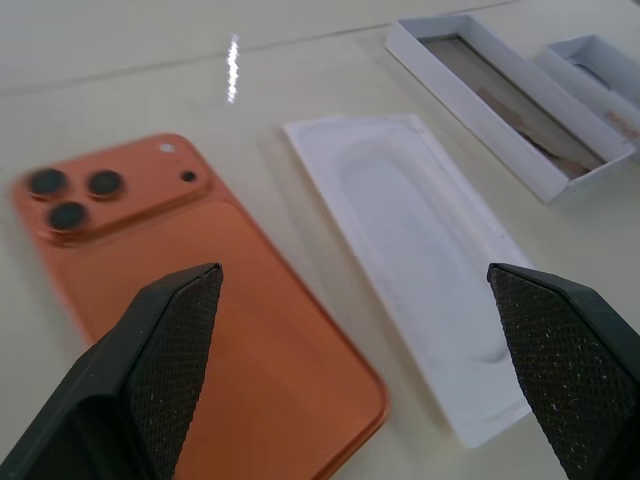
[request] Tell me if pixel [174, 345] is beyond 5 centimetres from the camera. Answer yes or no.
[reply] yes
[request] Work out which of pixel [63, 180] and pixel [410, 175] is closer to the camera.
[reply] pixel [63, 180]
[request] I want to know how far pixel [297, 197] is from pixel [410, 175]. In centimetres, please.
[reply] roughly 7.1 centimetres
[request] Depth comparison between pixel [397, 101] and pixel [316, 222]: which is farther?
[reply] pixel [397, 101]
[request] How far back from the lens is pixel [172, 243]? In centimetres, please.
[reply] roughly 15.9 centimetres
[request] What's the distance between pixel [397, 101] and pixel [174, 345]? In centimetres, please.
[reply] roughly 24.3 centimetres
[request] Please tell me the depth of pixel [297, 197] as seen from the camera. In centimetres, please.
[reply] roughly 19.7 centimetres
